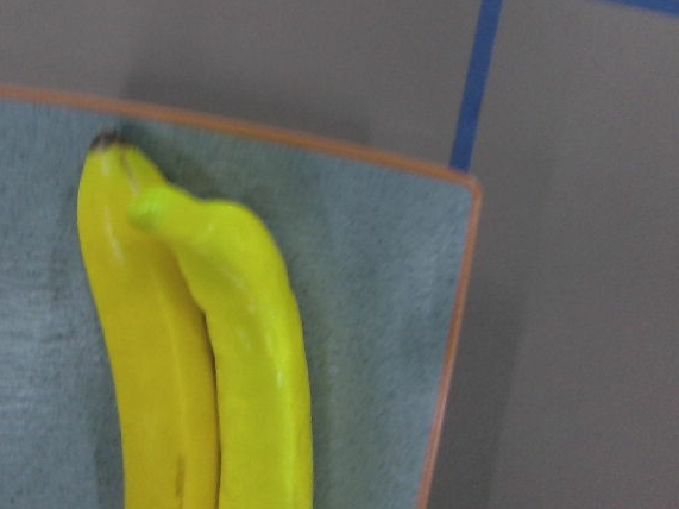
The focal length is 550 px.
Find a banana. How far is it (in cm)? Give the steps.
Location: (151, 319)
Edges: (103, 330), (201, 313)
Apparent size = sqrt((201 - 103)^2 + (330 - 313)^2) = 99 px
Physical size ≈ 3.7 cm
Depth = focal length * physical size / apparent size = 550 * 3.7 / 99 = 20.6 cm
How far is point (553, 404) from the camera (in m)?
0.28
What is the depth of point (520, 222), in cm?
27.0
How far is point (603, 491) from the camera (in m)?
0.28
